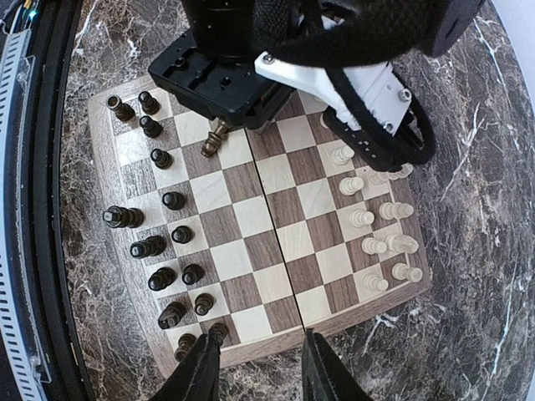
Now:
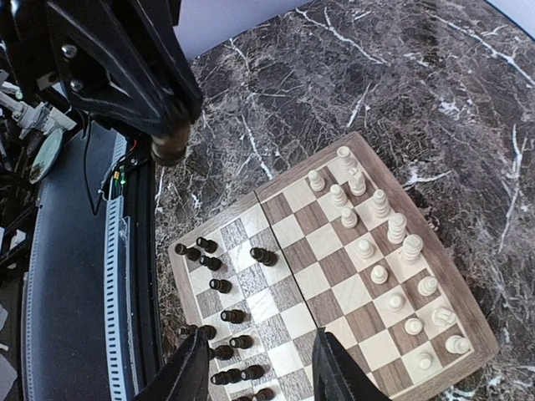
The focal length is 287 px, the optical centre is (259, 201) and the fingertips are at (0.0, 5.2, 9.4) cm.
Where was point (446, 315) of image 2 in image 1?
[413, 243]
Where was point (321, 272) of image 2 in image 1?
[287, 166]
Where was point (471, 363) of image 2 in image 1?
[408, 292]
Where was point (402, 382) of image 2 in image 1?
[350, 299]
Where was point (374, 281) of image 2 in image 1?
[341, 191]
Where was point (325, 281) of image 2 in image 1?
[291, 177]
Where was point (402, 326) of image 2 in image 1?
[359, 243]
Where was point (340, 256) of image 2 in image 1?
[311, 154]
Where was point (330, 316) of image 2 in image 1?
[291, 217]
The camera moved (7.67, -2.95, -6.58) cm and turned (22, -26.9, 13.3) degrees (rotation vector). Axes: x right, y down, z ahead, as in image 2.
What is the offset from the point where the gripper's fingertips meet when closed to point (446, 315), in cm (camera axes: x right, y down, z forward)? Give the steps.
In image 1: (413, 243)
Lens distortion: noticeable, but triangulation still works here
With the camera's turn undone = (413, 243) rotated by (-22, 26.9, -13.3) degrees = (762, 344)
Shift in x = 762 - 446 = 316 px
Pixels from centre = 762 - 259 = 503 px
Depth = (focal length × move right - pixels from centre × move ahead) / shift = (287 × 7.67 - 503 × (-6.58)) / 316 = (2201.29 - (-3309.74)) / 316 = 5511.03 / 316 = 17.4 cm
Right of the camera ≈ 14.2 cm
Down from the camera ≈ 8.7 cm
From the fingertips = (right, down, depth) - fingertips = (14.2, 8.7, 17.4) - (0.0, 5.2, 9.4) = (14.2, 3.5, 8.0) cm
Would the fingertips close on that exact spot? no
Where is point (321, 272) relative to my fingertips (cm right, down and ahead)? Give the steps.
In image 1: (287, 166)
Lens distortion: small
With the camera's turn undone = (287, 166) rotated by (-22, 26.9, -13.3) degrees = (448, 258)
Shift in x = 448 - 321 = 127 px
Pixels from centre = 448 - 259 = 189 px
Depth = (focal length × move right - pixels from centre × move ahead) / shift = (287 × 7.67 - 189 × (-6.58)) / 127 = (2201.29 - (-1243.62)) / 127 = 3444.91 / 127 = 27.1 cm
Right of the camera ≈ 6.1 cm
Down from the camera ≈ 7.0 cm
From the fingertips = (right, down, depth) - fingertips = (6.1, 7.0, 27.1) - (0.0, 5.2, 9.4) = (6.1, 1.8, 17.7) cm
Would the fingertips close on that exact spot? no
